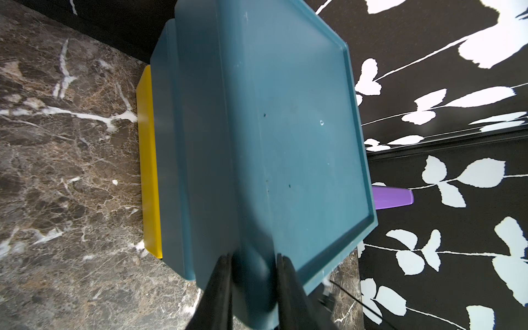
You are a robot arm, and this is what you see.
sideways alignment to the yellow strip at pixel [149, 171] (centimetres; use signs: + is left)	13
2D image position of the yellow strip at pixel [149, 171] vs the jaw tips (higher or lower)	higher
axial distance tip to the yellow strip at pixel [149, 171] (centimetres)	13
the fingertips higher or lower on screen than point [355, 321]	higher
